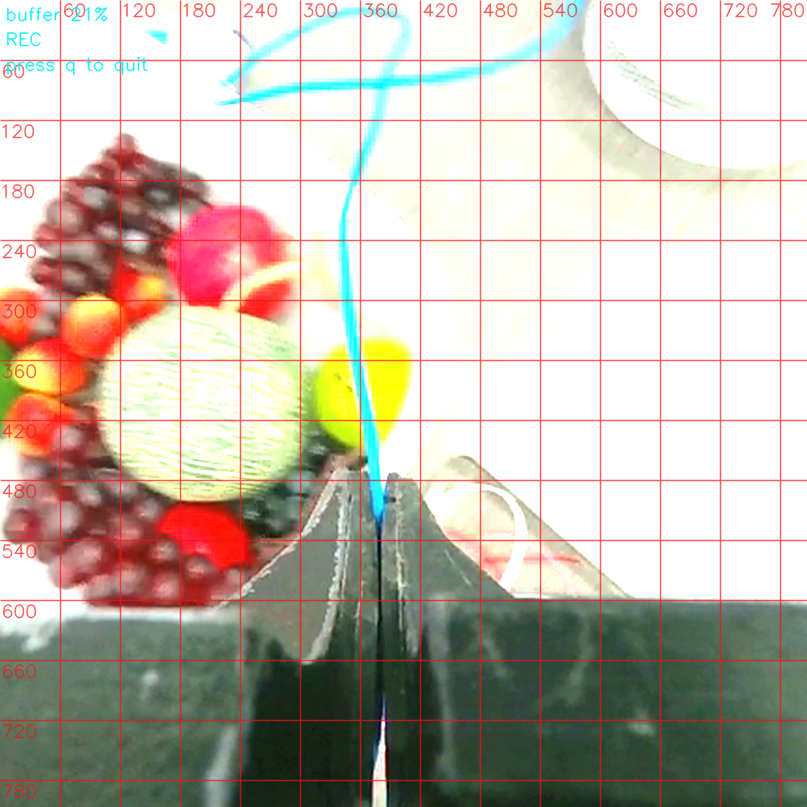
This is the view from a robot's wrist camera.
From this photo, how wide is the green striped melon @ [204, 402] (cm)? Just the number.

11.5

